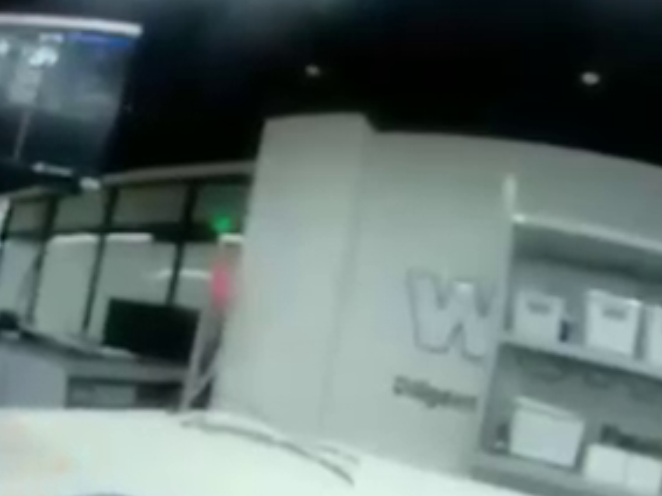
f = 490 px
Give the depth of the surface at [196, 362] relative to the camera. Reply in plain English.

The surface at [196, 362] lies at roughly 2.89 meters from the camera.

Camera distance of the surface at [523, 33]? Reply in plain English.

The surface at [523, 33] has a depth from the camera of 2.36 meters.

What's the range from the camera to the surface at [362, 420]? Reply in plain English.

The distance between the camera and the surface at [362, 420] comes out to 2.81 meters.

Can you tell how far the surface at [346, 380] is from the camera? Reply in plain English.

The surface at [346, 380] lies at roughly 2.91 meters from the camera.

